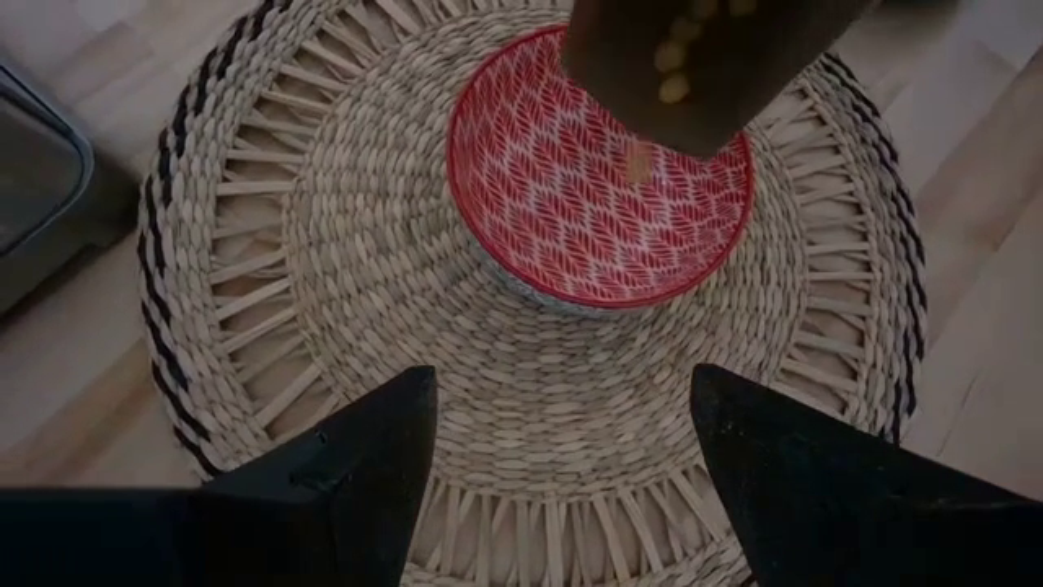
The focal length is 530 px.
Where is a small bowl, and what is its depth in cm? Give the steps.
Pixel: (569, 229)
Opposite edges: (457, 103), (722, 260)
Size in the image = sqrt((722 - 457)^2 + (260 - 103)^2) = 308 px
True size: about 11.6 cm
Distance = focal length * true size / size in the image = 530 * 11.6 / 308 = 20.0 cm
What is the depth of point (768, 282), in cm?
26.0
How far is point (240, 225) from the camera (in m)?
0.242
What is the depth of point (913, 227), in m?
0.275
